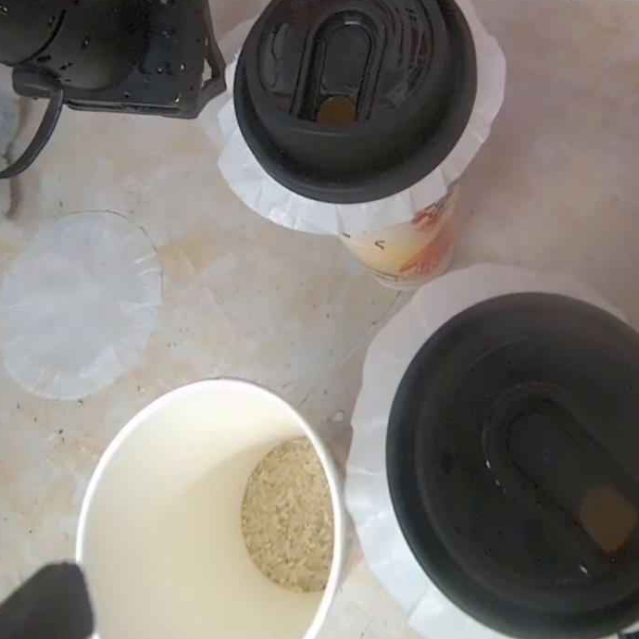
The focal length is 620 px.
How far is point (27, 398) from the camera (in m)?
0.40
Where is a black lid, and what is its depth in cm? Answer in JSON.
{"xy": [546, 455], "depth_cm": 16.9}
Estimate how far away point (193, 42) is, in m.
0.32
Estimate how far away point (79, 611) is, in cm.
9.5
